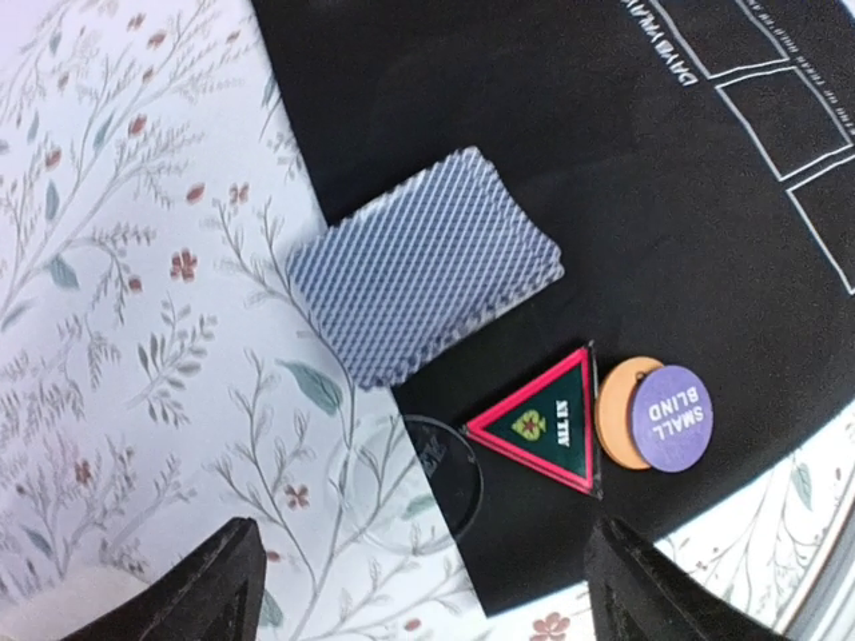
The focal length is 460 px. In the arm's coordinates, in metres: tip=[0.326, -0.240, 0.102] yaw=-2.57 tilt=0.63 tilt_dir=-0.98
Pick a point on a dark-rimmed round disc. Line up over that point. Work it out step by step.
Dark-rimmed round disc: pixel (448, 470)
Spot straight below the gripper: (428, 478)
Gap right in the image: about 0.008 m
Gap up in the image: about 0.003 m
Image right, in the arm's axes = (cos(yaw), sin(yaw)) = (cos(-2.57), sin(-2.57)) = (-0.841, -0.541)
Image up, in the arm's axes = (-sin(yaw), cos(yaw)) = (0.541, -0.841)
Move = gap right * image right + gap up * image up = 0.008 * (-0.841, -0.541) + 0.003 * (0.541, -0.841) = (-0.005, -0.007) m
Goal = tip + move = (0.326, -0.240) + (-0.005, -0.007) = (0.321, -0.247) m
Length of the move = sqrt((-0.005)^2 + (-0.007)^2) = 0.009 m
Lined up before the move (within 0.02 m)? 0.009 < 0.02, so yes
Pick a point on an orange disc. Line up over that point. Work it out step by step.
Orange disc: pixel (613, 411)
Spot straight below the gripper: (428, 478)
Gap right in the image: about 0.078 m
Gap up in the image: about 0.026 m
Image right, in the arm's axes = (cos(yaw), sin(yaw)) = (cos(-2.57), sin(-2.57)) = (-0.841, -0.541)
Image up, in the arm's axes = (-sin(yaw), cos(yaw)) = (0.541, -0.841)
Move = gap right * image right + gap up * image up = 0.078 * (-0.841, -0.541) + 0.026 * (0.541, -0.841) = (-0.052, -0.064) m
Goal = tip + move = (0.326, -0.240) + (-0.052, -0.064) = (0.274, -0.304) m
Length of the move = sqrt((-0.052)^2 + (-0.064)^2) = 0.082 m
Lined up before the move (within 0.02 m)? 0.082 >= 0.02, so no
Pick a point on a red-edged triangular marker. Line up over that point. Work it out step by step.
Red-edged triangular marker: pixel (541, 430)
Spot straight below the gripper: (428, 478)
Gap right in the image: about 0.047 m
Gap up in the image: about 0.020 m
Image right, in the arm's axes = (cos(yaw), sin(yaw)) = (cos(-2.57), sin(-2.57)) = (-0.841, -0.541)
Image up, in the arm's axes = (-sin(yaw), cos(yaw)) = (0.541, -0.841)
Move = gap right * image right + gap up * image up = 0.047 * (-0.841, -0.541) + 0.020 * (0.541, -0.841) = (-0.029, -0.042) m
Goal = tip + move = (0.326, -0.240) + (-0.029, -0.042) = (0.297, -0.282) m
Length of the move = sqrt((-0.029)^2 + (-0.042)^2) = 0.051 m
Lined up before the move (within 0.02 m)? 0.051 >= 0.02, so no
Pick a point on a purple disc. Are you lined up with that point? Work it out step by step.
Purple disc: pixel (671, 418)
Spot straight below the gripper: (428, 478)
Gap right in the image: about 0.105 m
Gap up in the image: about 0.021 m
Image right, in the arm's axes = (cos(yaw), sin(yaw)) = (cos(-2.57), sin(-2.57)) = (-0.841, -0.541)
Image up, in the arm's axes = (-sin(yaw), cos(yaw)) = (0.541, -0.841)
Move = gap right * image right + gap up * image up = 0.105 * (-0.841, -0.541) + 0.021 * (0.541, -0.841) = (-0.077, -0.074) m
Goal = tip + move = (0.326, -0.240) + (-0.077, -0.074) = (0.249, -0.314) m
Length of the move = sqrt((-0.077)^2 + (-0.074)^2) = 0.107 m
Lined up (within 0.02 m)? 0.107 >= 0.02, so no
